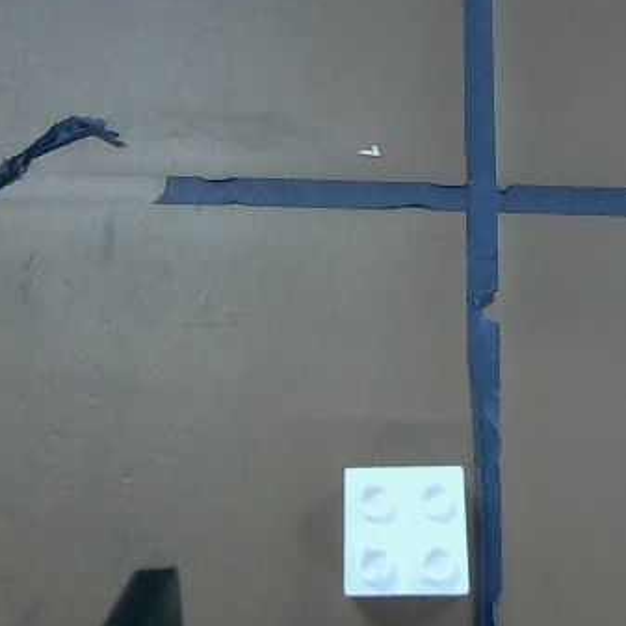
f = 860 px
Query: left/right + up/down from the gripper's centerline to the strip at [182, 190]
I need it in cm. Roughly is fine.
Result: left: 8 cm; up: 7 cm
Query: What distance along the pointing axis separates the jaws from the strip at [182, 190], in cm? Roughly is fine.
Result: roughly 13 cm
